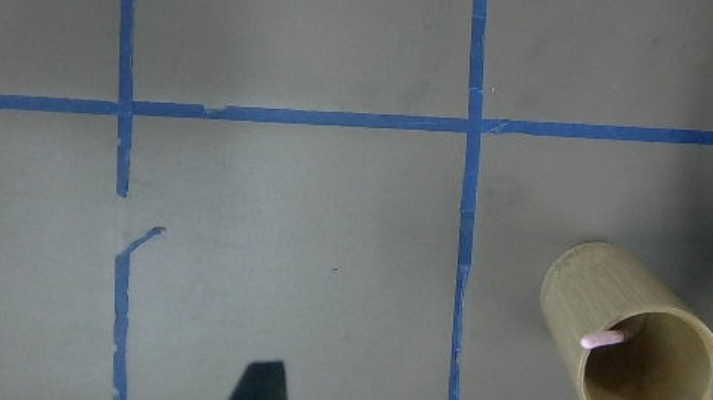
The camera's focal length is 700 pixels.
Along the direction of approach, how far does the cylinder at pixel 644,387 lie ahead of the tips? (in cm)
27.5

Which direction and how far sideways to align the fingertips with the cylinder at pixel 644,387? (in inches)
4.5 right

